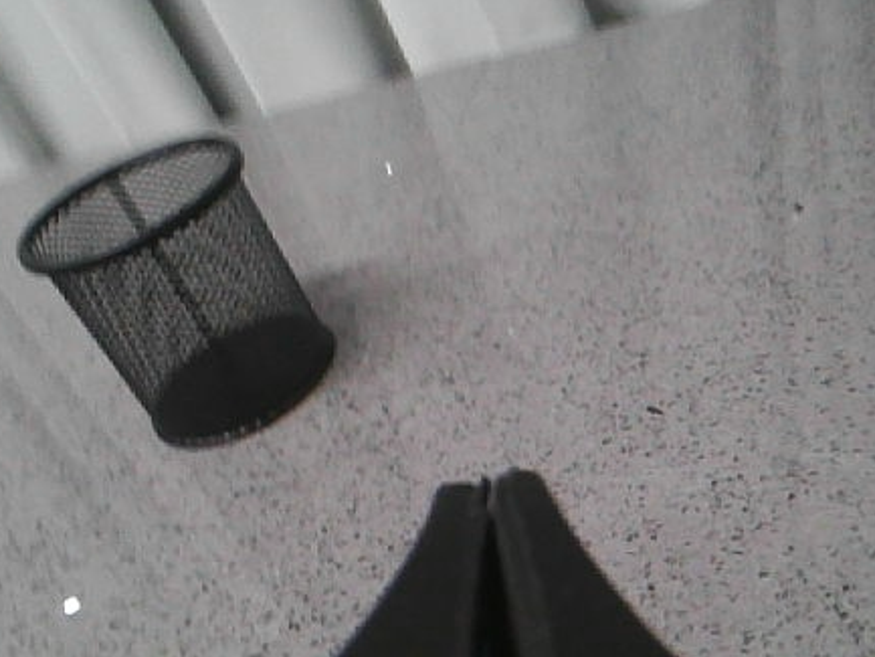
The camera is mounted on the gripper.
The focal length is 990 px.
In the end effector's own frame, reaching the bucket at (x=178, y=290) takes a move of 11.0 cm left, 5.7 cm down and 23.5 cm forward.
